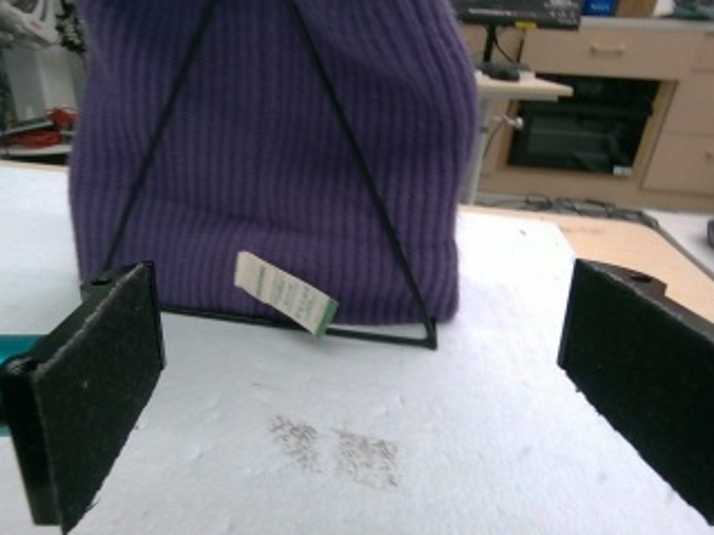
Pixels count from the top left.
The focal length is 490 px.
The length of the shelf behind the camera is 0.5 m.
What is the true 3D distance from the knit near (273, 134) to the surface at (338, 388) (centimetres)? Roughly is fine.
12 cm
How far into the scene is the surface at (83, 333), counting from the camera (centimetres)? Roughly is fine.
7 cm
Compare the surface at (576, 208) with the knit near (273, 134): which one is closer to the camera?
the knit near (273, 134)
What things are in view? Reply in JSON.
["purple ribbed knit", "thin black frame", "white and green tag", "white work surface", "black gripper fingers", "teal object", "wooden cabinets", "black oven-like appliance", "monitor", "cables"]
What's the camera's distance to the surface at (462, 295) (centimetres)? Roughly is fine.
31 cm
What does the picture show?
A ribbed knit fabric item with a small tag hangs on a thin dark frame on a white surface, between two gripper fingers, with cabinets and an oven-like appliance behind.
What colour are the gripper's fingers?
Black
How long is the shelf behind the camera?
The shelf behind the camera is 0.5 m long.
